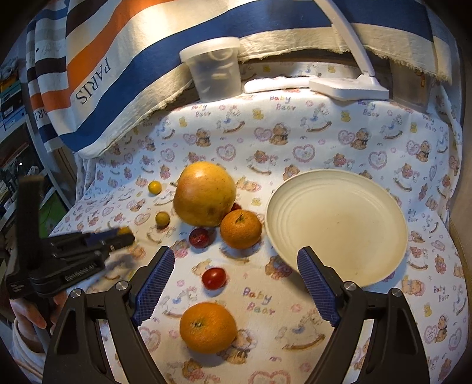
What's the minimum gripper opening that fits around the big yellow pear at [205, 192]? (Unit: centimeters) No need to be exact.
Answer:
7 cm
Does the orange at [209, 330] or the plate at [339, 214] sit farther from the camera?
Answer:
The plate
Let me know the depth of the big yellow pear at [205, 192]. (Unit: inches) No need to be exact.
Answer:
8 in
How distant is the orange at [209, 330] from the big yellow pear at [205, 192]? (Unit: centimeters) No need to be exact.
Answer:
14 cm
